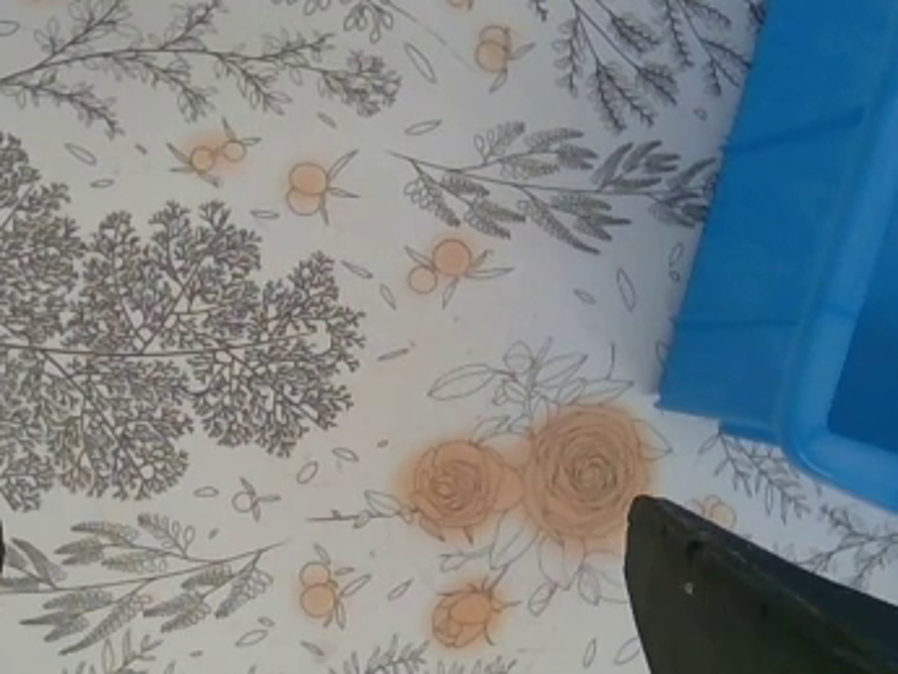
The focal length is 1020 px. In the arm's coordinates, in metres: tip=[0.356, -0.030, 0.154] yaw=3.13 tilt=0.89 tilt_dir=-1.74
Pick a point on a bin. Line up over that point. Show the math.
Bin: pixel (857, 100)
Spot straight below the gripper: (217, 454)
Error right in the image ≈ 0.151 m
Error up in the image ≈ 0.091 m
Image right, in the arm's axes = (cos(yaw), sin(yaw)) = (cos(3.13), sin(3.13)) = (-1.000, 0.012)
Image up, in the arm's axes = (-sin(yaw), cos(yaw)) = (-0.012, -1.000)
Move = error right · image right + error up · image up = 0.151 · (-1.000, 0.012) + 0.091 · (-0.012, -1.000) = (-0.152, -0.089) m
Goal = tip + move = (0.356, -0.030) + (-0.152, -0.089) = (0.204, -0.119) m
Length of the move = √((-0.152)² + (-0.089)²) = 0.176 m
Lined up already (within 0.02 m)? 0.176 ≥ 0.02, so no
